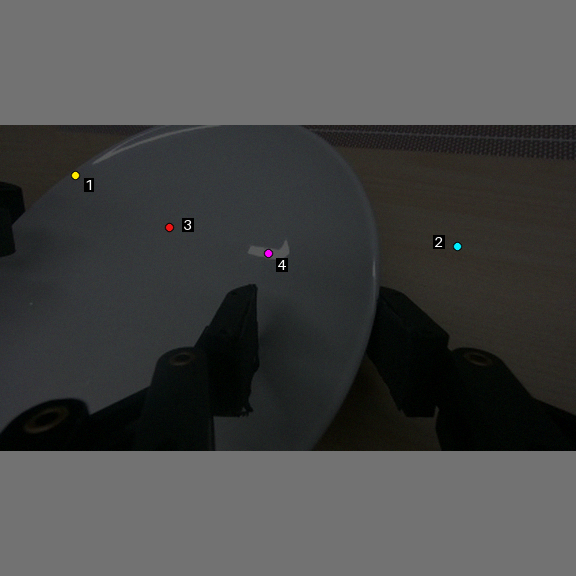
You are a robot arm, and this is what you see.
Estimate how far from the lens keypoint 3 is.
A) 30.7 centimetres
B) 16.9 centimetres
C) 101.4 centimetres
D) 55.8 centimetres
B)
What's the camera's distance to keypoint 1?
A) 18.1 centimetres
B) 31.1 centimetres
A)
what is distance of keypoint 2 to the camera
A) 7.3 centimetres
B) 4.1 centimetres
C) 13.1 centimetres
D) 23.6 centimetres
C)
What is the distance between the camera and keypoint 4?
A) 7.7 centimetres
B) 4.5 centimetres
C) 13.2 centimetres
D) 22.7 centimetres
C)
